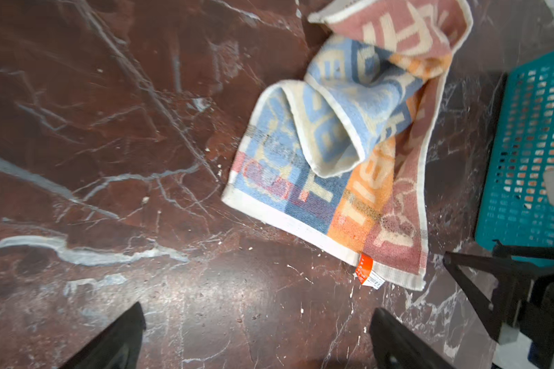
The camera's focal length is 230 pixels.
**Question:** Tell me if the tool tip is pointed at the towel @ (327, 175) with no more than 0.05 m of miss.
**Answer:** no

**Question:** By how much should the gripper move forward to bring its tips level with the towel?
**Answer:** The towel: 0.143 m.

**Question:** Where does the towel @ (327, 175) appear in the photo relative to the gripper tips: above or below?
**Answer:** The towel @ (327, 175) appears above the gripper tips in the photo.

